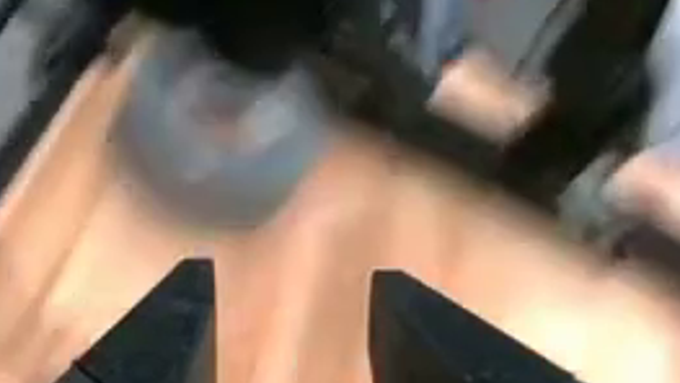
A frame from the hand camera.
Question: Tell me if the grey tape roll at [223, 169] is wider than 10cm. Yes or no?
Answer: Yes.

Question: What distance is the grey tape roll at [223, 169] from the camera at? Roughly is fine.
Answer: Roughly 0.52m.

